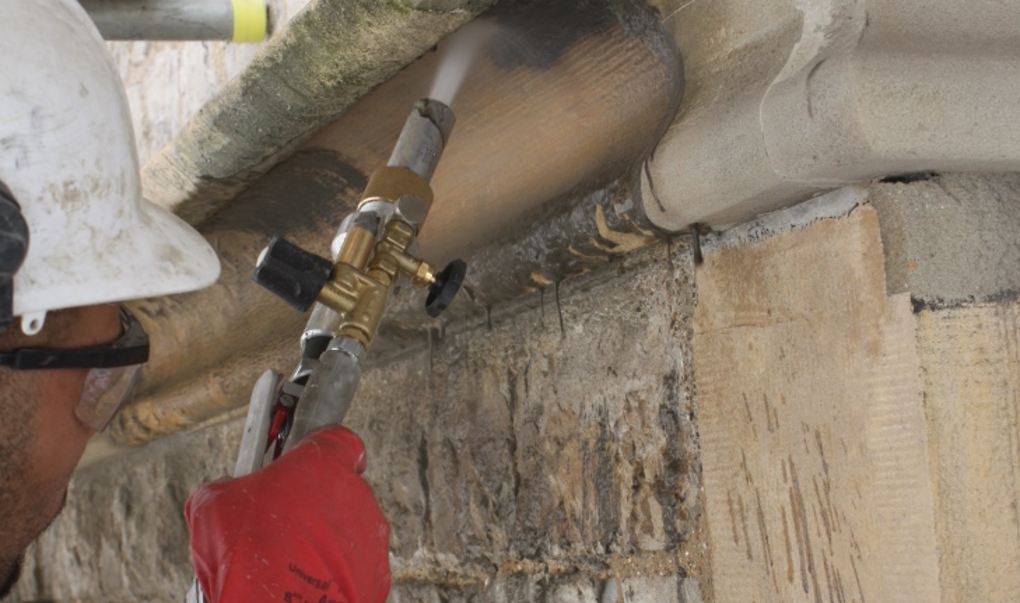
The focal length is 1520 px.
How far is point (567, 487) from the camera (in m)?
0.969
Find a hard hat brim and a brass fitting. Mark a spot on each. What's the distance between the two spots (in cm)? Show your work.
Hard hat brim: at (125, 267), depth ≈ 86.7 cm
Brass fitting: at (377, 259), depth ≈ 87.7 cm
Difference in the image plane ≈ 14.3 cm
Depth difference = 87.7 − 86.7 = 1.0 cm
Distance = √(difference in the image plane² + depth difference²) = √(14.3² + 1.0²) = 14.3 cm
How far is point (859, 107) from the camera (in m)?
0.751
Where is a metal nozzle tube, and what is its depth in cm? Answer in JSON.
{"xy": [423, 137], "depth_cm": 91.1}
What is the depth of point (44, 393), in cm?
87.9
